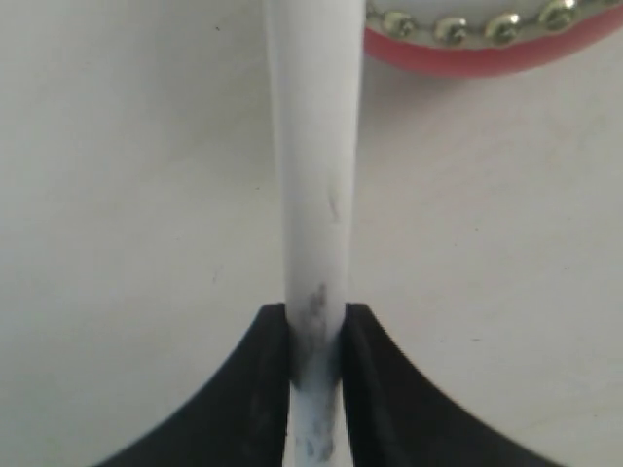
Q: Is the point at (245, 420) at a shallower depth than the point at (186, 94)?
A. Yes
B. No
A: A
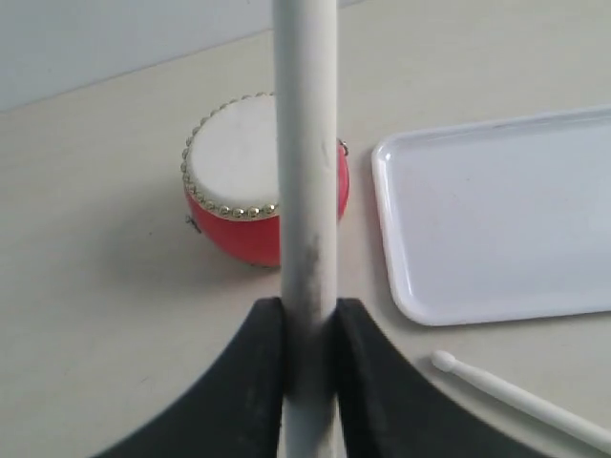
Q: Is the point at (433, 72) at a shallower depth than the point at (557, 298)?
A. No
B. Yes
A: A
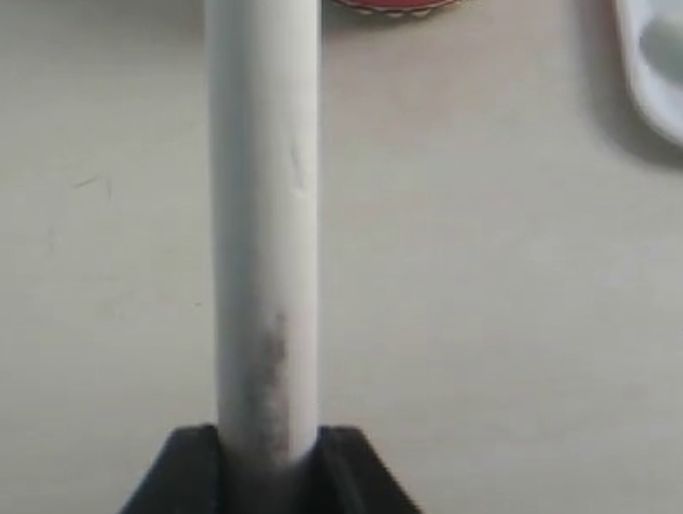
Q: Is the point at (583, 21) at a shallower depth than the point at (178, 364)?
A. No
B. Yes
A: A
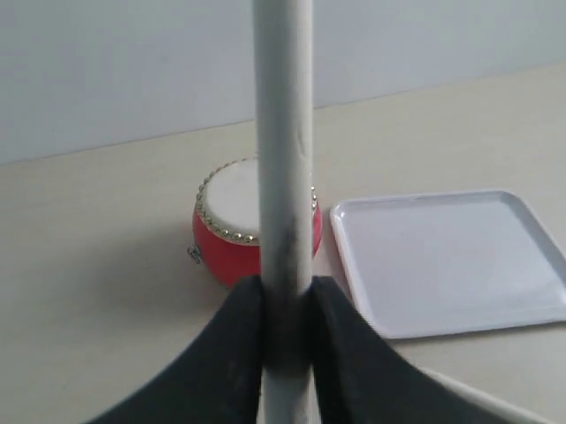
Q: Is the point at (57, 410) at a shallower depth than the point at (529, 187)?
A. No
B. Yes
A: B
